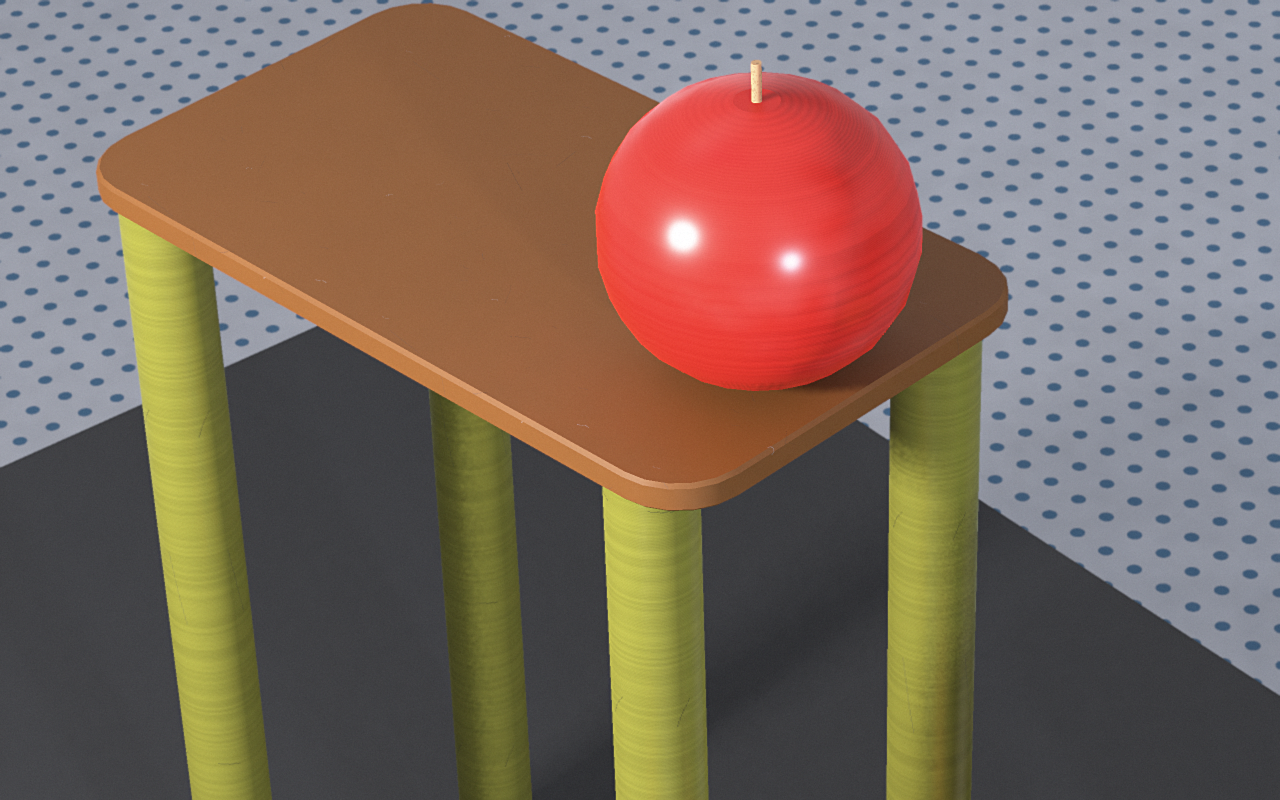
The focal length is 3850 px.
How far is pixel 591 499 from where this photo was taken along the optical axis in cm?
140.5

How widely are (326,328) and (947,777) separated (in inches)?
8.65

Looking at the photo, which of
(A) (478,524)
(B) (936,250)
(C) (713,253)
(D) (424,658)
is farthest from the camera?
(D) (424,658)

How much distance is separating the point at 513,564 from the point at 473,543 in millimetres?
19

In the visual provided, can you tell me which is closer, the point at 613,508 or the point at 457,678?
the point at 613,508

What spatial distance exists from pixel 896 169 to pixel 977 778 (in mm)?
414

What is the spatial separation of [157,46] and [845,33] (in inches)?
21.72

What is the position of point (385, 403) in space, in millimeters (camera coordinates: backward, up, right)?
(-1459, -1, -97)

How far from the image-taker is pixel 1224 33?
305.3cm

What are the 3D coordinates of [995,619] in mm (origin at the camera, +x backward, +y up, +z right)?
(-1340, -76, 124)

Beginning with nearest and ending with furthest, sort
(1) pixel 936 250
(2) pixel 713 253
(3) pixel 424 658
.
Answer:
(2) pixel 713 253
(1) pixel 936 250
(3) pixel 424 658

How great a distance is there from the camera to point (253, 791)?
112.8 centimetres

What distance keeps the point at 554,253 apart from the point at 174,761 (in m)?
0.374

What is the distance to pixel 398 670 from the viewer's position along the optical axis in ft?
4.352

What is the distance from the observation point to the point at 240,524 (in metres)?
1.082

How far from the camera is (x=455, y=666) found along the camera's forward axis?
119.7cm

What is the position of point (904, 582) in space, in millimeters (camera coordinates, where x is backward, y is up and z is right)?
(-1014, -48, 70)

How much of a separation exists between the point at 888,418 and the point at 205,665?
1.564 m

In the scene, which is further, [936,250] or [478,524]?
[478,524]

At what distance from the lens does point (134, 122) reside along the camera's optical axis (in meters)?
2.990

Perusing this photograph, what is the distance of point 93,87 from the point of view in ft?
9.961

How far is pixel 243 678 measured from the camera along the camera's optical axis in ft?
3.624
